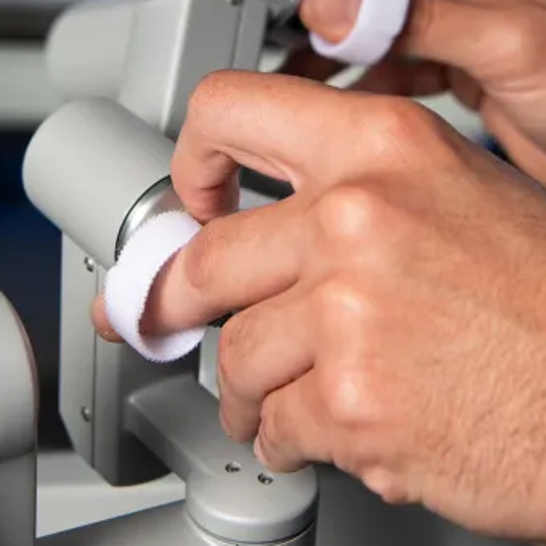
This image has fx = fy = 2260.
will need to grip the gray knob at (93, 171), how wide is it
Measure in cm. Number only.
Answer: 3.9
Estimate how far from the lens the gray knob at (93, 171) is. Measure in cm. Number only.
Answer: 66.5
